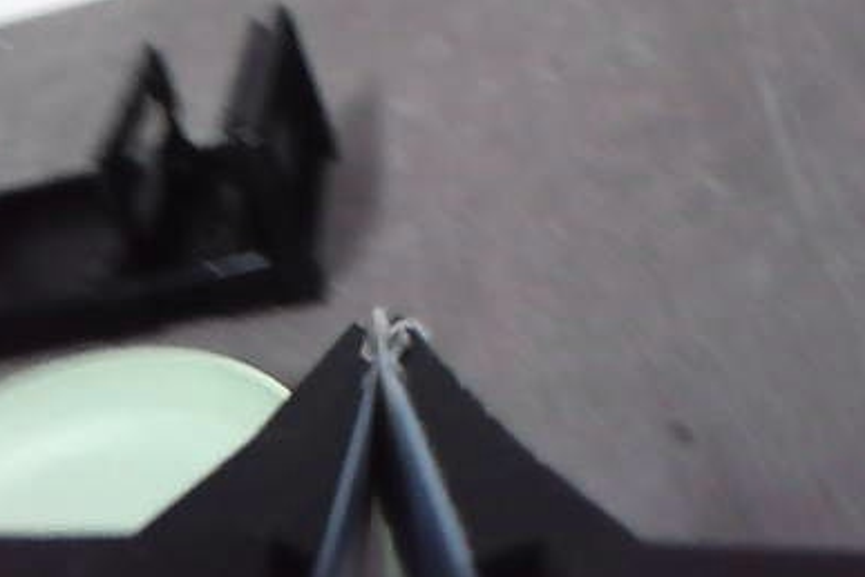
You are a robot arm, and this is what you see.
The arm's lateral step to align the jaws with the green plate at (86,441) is 10.6 centimetres left.
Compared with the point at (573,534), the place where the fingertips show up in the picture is higher.
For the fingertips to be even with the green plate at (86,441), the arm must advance 18.1 centimetres.
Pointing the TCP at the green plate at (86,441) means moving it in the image down.
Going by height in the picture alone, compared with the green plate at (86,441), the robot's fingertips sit higher.
